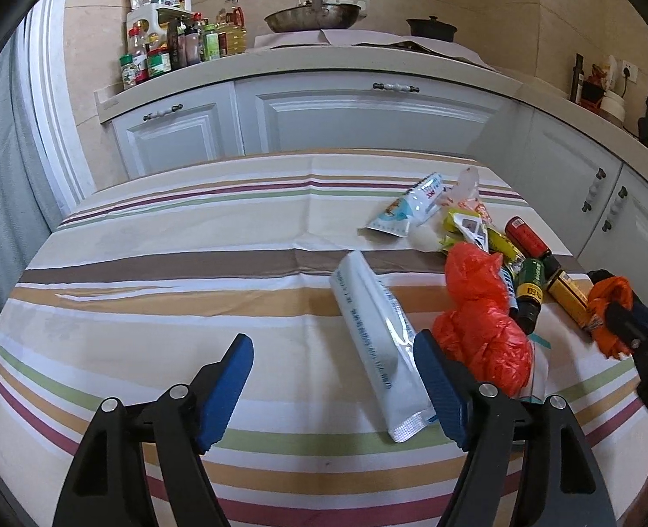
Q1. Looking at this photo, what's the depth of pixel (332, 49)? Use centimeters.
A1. 45.8 cm

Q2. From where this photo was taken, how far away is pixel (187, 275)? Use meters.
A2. 0.195 m

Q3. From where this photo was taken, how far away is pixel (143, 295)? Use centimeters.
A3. 18.0 cm

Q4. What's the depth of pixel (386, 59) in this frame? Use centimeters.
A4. 47.5 cm

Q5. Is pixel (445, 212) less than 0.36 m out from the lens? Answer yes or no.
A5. yes

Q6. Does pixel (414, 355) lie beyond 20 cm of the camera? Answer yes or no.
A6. no

